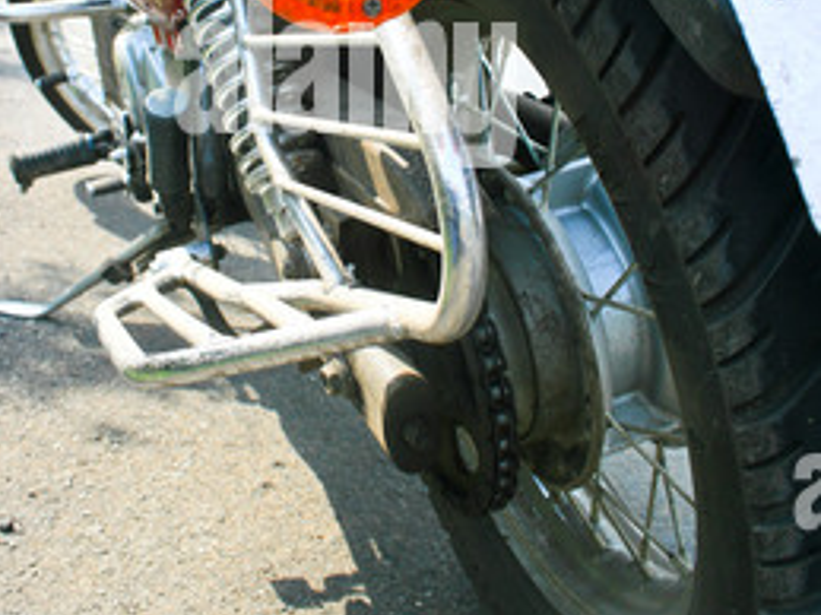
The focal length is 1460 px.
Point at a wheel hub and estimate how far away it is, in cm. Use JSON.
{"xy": [572, 321], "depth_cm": 81.4}
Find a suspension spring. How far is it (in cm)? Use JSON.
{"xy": [223, 68], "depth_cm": 90.6}
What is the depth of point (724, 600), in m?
0.712
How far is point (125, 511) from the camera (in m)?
1.047
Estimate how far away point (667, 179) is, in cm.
69.5
